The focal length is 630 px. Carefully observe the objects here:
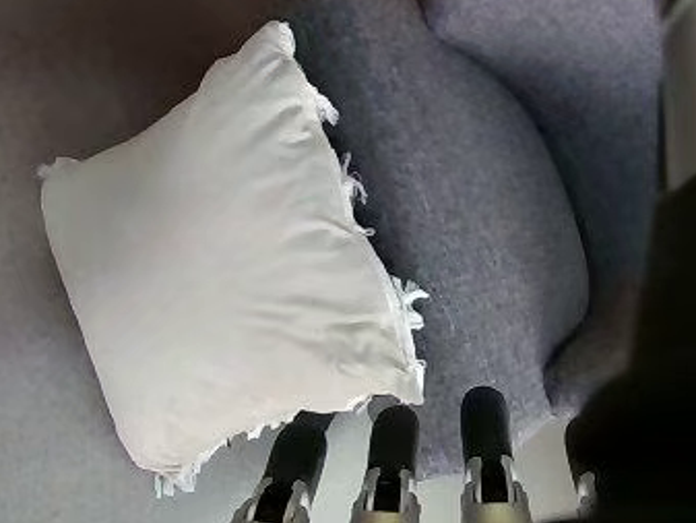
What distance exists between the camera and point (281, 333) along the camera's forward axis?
0.619 meters

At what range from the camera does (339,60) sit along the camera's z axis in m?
0.701

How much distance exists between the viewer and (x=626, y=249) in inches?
38.70

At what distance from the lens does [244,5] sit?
114.5 centimetres

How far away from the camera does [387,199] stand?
26.28 inches

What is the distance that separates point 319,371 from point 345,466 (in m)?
0.417

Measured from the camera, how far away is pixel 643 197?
0.963 meters

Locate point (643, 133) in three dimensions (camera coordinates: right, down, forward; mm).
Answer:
(467, -203, 953)

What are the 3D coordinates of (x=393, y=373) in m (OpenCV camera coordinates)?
(0.046, 0.111, 0.624)

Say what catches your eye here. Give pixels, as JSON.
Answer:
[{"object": "cushion", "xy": [219, 273]}]

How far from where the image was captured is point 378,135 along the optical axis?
2.231ft

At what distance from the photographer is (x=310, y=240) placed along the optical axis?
607mm
